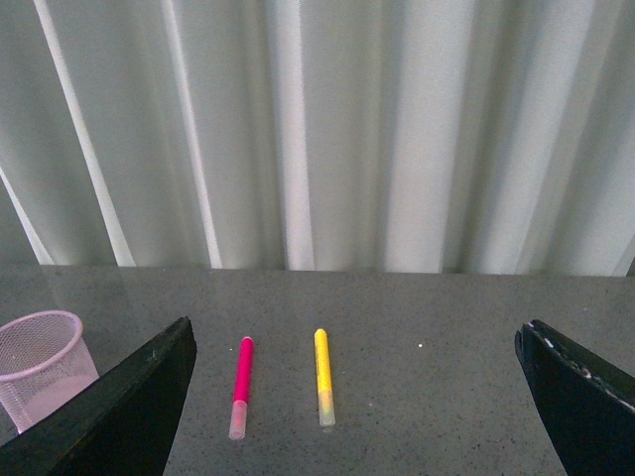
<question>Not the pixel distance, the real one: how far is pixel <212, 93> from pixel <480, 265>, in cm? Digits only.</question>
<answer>49.1</answer>
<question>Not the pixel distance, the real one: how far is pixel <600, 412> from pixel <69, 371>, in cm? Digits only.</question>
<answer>42.0</answer>
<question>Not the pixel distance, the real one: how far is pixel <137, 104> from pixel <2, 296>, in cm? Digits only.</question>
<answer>36.5</answer>
